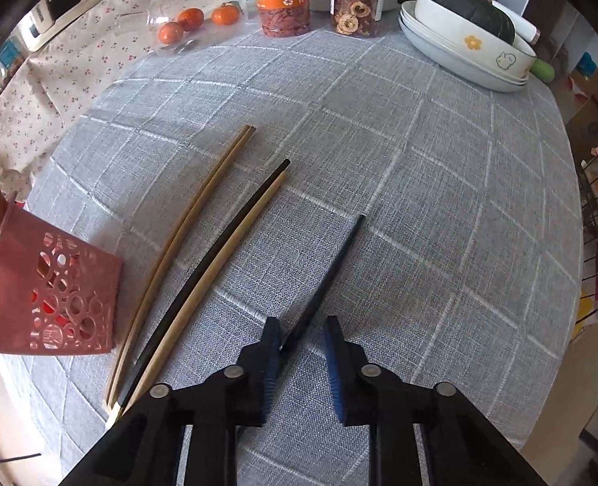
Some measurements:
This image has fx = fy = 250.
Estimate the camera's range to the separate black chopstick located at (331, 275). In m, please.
0.13
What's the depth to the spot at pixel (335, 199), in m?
0.14
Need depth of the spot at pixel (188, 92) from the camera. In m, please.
0.18
